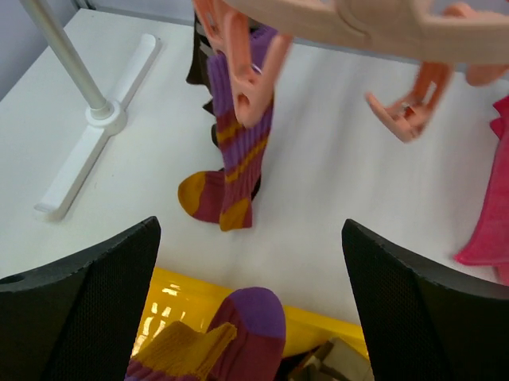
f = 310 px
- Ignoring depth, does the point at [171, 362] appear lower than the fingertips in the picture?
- Yes.
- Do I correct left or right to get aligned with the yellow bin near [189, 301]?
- Left, as far as I can tell.
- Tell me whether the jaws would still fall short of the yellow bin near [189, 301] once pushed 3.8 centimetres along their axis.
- yes
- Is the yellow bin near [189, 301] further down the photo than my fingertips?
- Yes.
